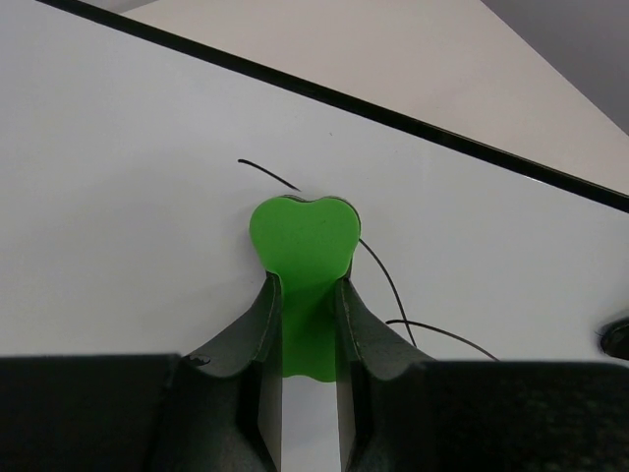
Please report the distance between the lens and pixel (303,304). Answer in inches. Number only. 5.6
Please report the distance between the lens and pixel (237,395). Answer in inches. Number only. 2.5
Please report the distance between the lens and pixel (526,347). Answer in inches. Number only. 13.3
Please report the distance between the lens and pixel (556,168). Answer in inches. Number only. 15.4
Please report the distance between the lens and pixel (380,339). Answer in inches. Number only. 3.4
Please report the distance between the lens and pixel (553,133). Answer in inches. Number only. 16.2
Say the depth of pixel (462,16). Answer in inches. Number only. 18.2
Length of the straight line joining pixel (462,16) and pixel (553,133)? Answer in inches. Number only. 7.2
